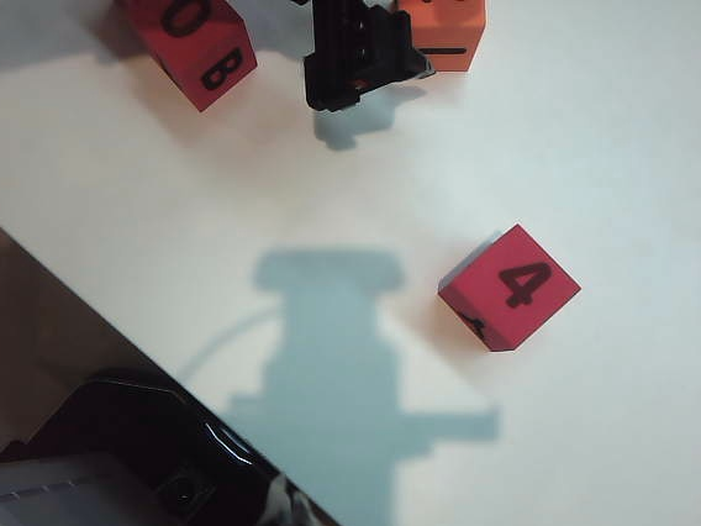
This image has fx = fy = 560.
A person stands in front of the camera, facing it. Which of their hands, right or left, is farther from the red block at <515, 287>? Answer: Right
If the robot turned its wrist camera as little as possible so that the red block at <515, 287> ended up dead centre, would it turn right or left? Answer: Right
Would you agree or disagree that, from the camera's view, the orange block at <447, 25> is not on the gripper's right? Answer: Disagree
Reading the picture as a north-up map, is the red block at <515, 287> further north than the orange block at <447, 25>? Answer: No
